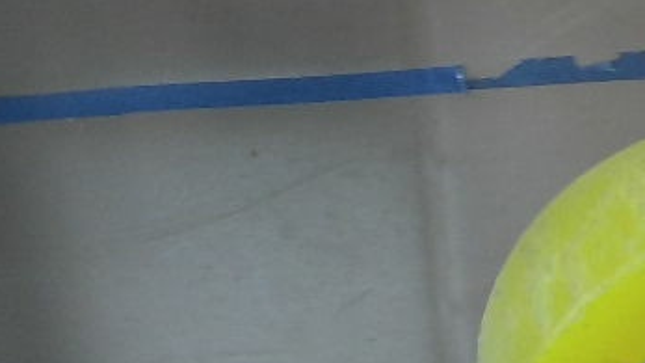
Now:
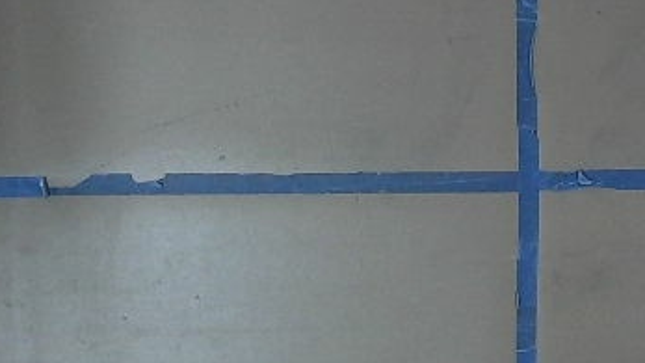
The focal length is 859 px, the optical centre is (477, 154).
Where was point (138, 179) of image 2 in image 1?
[583, 62]
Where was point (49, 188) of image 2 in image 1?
[469, 81]
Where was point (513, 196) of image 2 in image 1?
out of view
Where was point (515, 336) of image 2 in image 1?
out of view
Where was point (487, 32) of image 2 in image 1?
out of view
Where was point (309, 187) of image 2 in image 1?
out of view
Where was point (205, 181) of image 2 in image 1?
out of view
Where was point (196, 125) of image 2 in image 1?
out of view
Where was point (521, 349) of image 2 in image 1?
out of view
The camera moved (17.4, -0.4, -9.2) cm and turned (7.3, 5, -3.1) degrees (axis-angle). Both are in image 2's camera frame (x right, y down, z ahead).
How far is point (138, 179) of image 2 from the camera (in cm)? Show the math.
In image 1: (583, 62)
Lens distortion: small
With the camera's turn undone = (583, 62) rotated by (-7.3, -5, 3.1) degrees = (509, 176)
Shift in x = 509 - 138 = 371 px
Pixels from centre = 509 - 477 = 32 px
Depth = (focal length * move right - pixels from centre * move ahead) / shift = (859 * 17.4 - 32 * (-9.2)) / 371 = (14946.6 - (-294.4)) / 371 = 15241 / 371 = 41.1 cm
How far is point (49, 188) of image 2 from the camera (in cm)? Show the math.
In image 1: (469, 81)
Lens distortion: small
With the camera's turn undone = (469, 81) rotated by (-7.3, -5, 3.1) degrees = (395, 188)
Shift in x = 395 - 49 = 346 px
Pixels from centre = 395 - 477 = -82 px
Depth = (focal length * move right - pixels from centre * move ahead) / shift = (859 * 17.4 - (-82) * (-9.2)) / 346 = (14946.6 - 754.4) / 346 = 14192.2 / 346 = 41.0 cm
